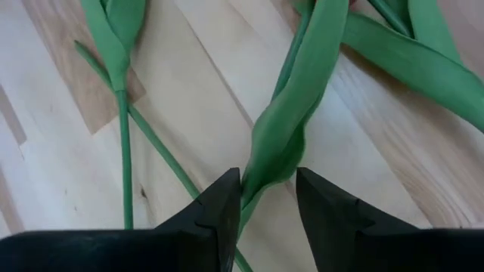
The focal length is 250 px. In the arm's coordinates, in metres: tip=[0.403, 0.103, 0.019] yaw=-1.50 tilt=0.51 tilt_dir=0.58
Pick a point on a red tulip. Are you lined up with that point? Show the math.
Red tulip: at (287, 129)
Going straight down, the gripper lands at: (269, 178)
Offset right in the image ≈ 0.010 m
Offset up in the image ≈ 0.021 m
Image right, in the arm's axes = (cos(yaw), sin(yaw)) = (cos(-1.50), sin(-1.50)) = (0.071, -0.997)
Image up, in the arm's axes = (-sin(yaw), cos(yaw)) = (0.997, 0.071)
Move = offset right × image right + offset up × image up = 0.010 × (0.071, -0.997) + 0.021 × (0.997, 0.071) = (0.022, -0.008) m
Goal = tip + move = (0.403, 0.103) + (0.022, -0.008) = (0.425, 0.095) m
Length of the move = √(0.022² + (-0.008)²) = 0.023 m
Lined up (within 0.02 m)? 0.023 ≥ 0.02, so no
